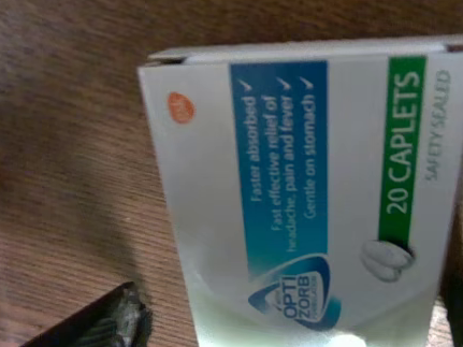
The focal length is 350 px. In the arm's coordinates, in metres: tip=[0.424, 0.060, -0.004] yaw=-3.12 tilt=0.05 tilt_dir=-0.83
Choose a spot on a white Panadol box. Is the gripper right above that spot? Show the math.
White Panadol box: at (309, 130)
Going straight down, the gripper lands at: (279, 289)
Offset right in the picture: about 0.006 m
Offset up in the picture: about 0.054 m
Picture right, in the arm's axes = (cos(yaw), sin(yaw)) = (cos(-3.12), sin(-3.12)) = (-1.000, -0.022)
Picture up, in the arm's axes = (-sin(yaw), cos(yaw)) = (0.022, -1.000)
Move = offset right * picture right + offset up * picture up = 0.006 * (-1.000, -0.022) + 0.054 * (0.022, -1.000) = (-0.005, -0.054) m
Goal = tip + move = (0.424, 0.060) + (-0.005, -0.054) = (0.419, 0.006) m
Distance to move = sqrt((-0.005)^2 + (-0.054)^2) = 0.054 m
Lined up (within 0.02 m)? 0.054 >= 0.02, so no
